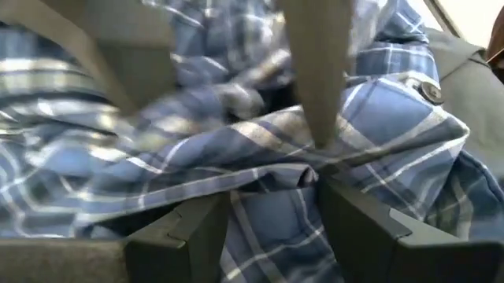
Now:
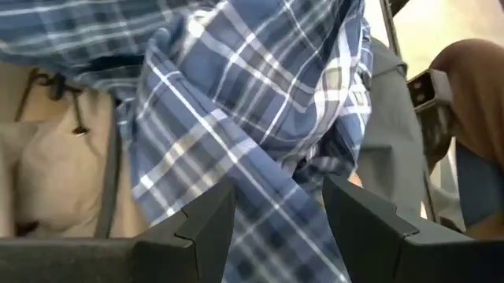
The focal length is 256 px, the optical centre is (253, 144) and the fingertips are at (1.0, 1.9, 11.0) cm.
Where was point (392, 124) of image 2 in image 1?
[495, 140]
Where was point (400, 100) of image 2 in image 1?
[491, 99]
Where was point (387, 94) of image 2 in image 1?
[470, 96]
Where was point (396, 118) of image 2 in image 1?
[498, 128]
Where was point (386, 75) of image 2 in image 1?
[458, 71]
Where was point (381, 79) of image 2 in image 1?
[453, 79]
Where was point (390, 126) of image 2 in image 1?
[492, 145]
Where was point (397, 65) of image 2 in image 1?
[472, 55]
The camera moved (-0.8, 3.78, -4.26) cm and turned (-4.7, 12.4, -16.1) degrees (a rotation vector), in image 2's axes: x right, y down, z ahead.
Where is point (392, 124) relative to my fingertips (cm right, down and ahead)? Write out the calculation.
In image 1: (495, 140)
Lens distortion: small
Without the rotation = (495, 140) rotated by (4.7, -12.4, 16.1) degrees = (402, 171)
Disparity in y = 171 - 124 = 47 px
Pixels from centre = 171 - 144 = 27 px
Depth = (focal length * move down - pixels from centre * move ahead) / disparity = (256 * 3.78 - 27 * (-4.26)) / 47 = (967.68 - (-115.02)) / 47 = 1082.7 / 47 = 23.0 cm
Right of the camera = (x - centre x) * depth / focal length = (392 - 253) * 23.0 / 256 = 12.5 cm
Down from the camera = (y - centre y) * depth / focal length = (124 - 144) * 23.0 / 256 = -1.8 cm
Offset = (right, down, depth) - fingertips = (12.5, -1.8, 23.0) - (1.0, 1.9, 11.0) = (11.5, -3.7, 12.0) cm
Would closing now pinch that exact spot? no
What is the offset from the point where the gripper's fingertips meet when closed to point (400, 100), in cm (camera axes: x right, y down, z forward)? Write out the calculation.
In image 1: (491, 99)
Lens distortion: small
Without the rotation = (491, 99) rotated by (4.7, -12.4, 16.1) degrees = (411, 137)
Disparity in y = 137 - 100 = 37 px
Pixels from centre = 137 - 144 = -7 px
Depth = (focal length * move down - pixels from centre * move ahead) / disparity = (256 * 3.78 - (-7) * (-4.26)) / 37 = (967.68 - 29.82) / 37 = 937.86 / 37 = 25.3 cm
Right of the camera = (x - centre x) * depth / focal length = (400 - 253) * 25.3 / 256 = 14.5 cm
Down from the camera = (y - centre y) * depth / focal length = (100 - 144) * 25.3 / 256 = -4.3 cm
Offset = (right, down, depth) - fingertips = (14.5, -4.3, 25.3) - (1.0, 1.9, 11.0) = (13.5, -6.2, 14.3) cm
Would closing now pinch that exact spot? no
